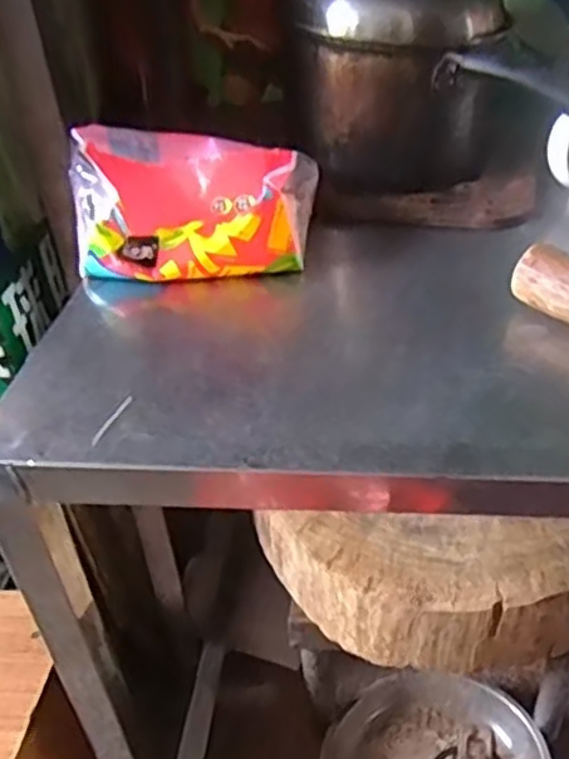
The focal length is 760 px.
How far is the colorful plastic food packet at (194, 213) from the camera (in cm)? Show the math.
Edges: (73, 198), (312, 213)
Real size ≈ 14.2 cm
Apparent size = √((312 - 73)² + (213 - 198)²) = 239 px
Distance from the camera = focal length × real size / apparent size = 760 × 14.2 / 239 = 45.2 cm
